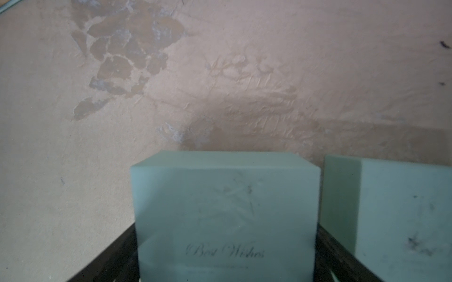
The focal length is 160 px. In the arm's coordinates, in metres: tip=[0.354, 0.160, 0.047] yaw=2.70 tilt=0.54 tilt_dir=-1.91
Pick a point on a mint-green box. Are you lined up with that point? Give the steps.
Mint-green box: pixel (386, 204)
Spot straight below the gripper: (226, 210)
Error right in the image ≈ 0.093 m
Error up in the image ≈ 0.018 m
Image right, in the arm's axes = (cos(yaw), sin(yaw)) = (cos(2.70), sin(2.70)) = (-0.904, 0.427)
Image up, in the arm's axes = (-sin(yaw), cos(yaw)) = (-0.427, -0.904)
Move = error right · image right + error up · image up = 0.093 · (-0.904, 0.427) + 0.018 · (-0.427, -0.904) = (-0.092, 0.023) m
Target = tip + move = (0.354, 0.160) + (-0.092, 0.023) = (0.262, 0.183) m
Length of the move = √((-0.092)² + 0.023²) = 0.095 m
Lined up (within 0.02 m)? 0.095 ≥ 0.02, so no
